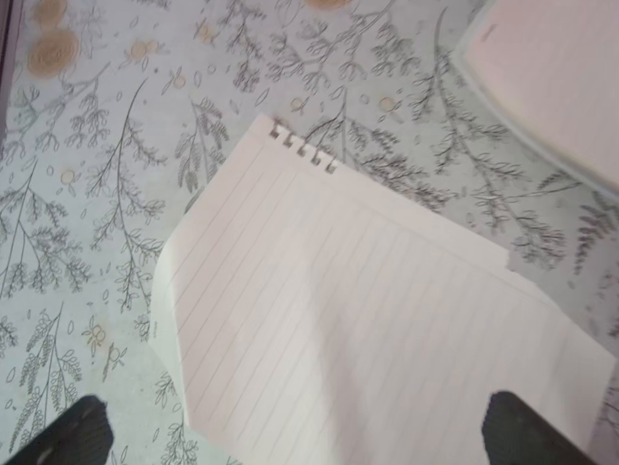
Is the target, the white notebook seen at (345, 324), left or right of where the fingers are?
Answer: right
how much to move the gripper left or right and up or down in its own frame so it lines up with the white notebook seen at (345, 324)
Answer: right by 2.4 cm, then down by 5.4 cm
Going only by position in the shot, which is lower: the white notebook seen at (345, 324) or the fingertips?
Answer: the fingertips
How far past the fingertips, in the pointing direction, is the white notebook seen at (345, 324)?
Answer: 8.7 cm
